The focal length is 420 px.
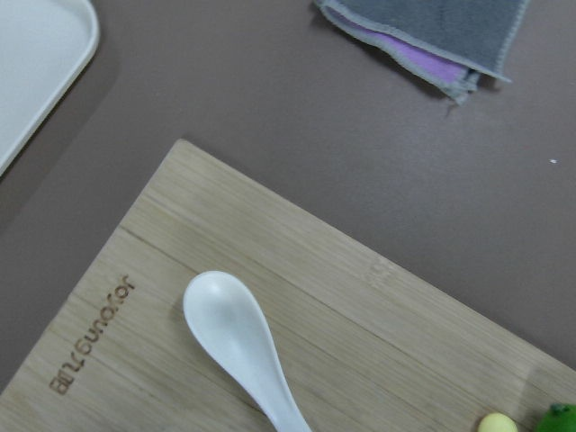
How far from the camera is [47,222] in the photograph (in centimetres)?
25.1

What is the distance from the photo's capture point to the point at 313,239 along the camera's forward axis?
243 mm

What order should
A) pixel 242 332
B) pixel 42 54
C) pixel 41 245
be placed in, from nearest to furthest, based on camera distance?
pixel 242 332
pixel 41 245
pixel 42 54

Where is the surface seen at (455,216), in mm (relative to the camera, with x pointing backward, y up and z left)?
(-265, -1, -106)

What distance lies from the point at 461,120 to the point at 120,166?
0.223 metres

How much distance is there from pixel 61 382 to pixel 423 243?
0.727ft

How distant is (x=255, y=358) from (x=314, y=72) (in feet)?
0.604

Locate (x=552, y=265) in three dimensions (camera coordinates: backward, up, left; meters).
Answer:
(-0.263, -0.032, -0.166)

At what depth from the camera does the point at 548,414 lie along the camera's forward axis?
21.1 centimetres

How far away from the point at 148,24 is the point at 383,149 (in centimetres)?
17.7

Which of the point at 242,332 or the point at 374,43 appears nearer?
the point at 242,332

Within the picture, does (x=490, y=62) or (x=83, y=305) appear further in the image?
(x=490, y=62)

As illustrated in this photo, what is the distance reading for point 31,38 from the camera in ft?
0.885

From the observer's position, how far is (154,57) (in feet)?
0.901

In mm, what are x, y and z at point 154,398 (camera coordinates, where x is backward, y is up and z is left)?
(-223, -99, 72)

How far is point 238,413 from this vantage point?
224mm

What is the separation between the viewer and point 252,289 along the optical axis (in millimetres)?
236

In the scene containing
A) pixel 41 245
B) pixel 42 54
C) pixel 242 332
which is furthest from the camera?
pixel 42 54

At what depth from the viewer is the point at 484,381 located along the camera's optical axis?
0.233 m

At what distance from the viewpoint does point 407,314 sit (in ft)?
0.781

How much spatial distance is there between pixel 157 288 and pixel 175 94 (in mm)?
125

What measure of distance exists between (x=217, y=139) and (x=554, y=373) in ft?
0.797

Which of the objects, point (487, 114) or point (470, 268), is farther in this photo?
point (487, 114)
